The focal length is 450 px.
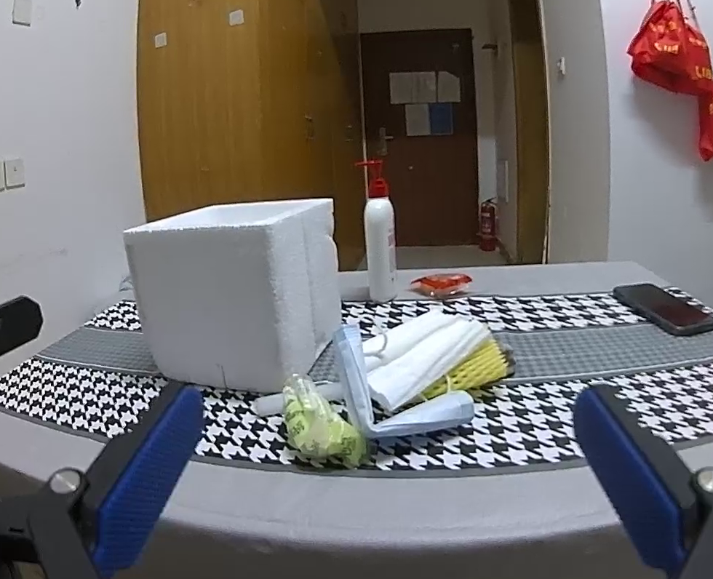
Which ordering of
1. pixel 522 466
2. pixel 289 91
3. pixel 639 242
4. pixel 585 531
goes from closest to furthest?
pixel 585 531
pixel 522 466
pixel 639 242
pixel 289 91

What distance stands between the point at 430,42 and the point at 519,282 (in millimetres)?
3495

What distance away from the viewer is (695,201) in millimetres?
1212

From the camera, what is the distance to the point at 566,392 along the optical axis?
1.131 ft

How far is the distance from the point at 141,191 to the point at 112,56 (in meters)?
0.565

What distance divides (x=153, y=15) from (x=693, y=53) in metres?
1.993

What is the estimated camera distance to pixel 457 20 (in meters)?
3.273

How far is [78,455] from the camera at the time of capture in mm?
292

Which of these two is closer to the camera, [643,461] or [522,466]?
[643,461]

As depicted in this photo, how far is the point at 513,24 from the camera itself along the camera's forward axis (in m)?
2.373

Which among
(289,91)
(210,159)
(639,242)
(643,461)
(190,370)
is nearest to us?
(643,461)

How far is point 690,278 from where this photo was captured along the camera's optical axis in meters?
1.296

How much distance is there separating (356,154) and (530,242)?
1561 mm

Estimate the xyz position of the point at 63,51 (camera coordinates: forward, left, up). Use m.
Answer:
(1.082, 0.991, 0.756)

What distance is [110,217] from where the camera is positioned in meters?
1.458

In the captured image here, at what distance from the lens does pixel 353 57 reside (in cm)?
322.4

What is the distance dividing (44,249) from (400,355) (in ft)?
4.174

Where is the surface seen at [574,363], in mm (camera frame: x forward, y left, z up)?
(389, -207, -74)

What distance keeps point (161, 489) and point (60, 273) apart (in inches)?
57.08

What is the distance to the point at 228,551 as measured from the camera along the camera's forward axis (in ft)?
0.771

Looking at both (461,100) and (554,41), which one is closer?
(554,41)

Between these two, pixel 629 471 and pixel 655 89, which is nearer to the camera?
pixel 629 471

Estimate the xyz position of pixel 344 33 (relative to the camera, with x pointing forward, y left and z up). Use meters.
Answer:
(2.896, 0.115, 1.875)
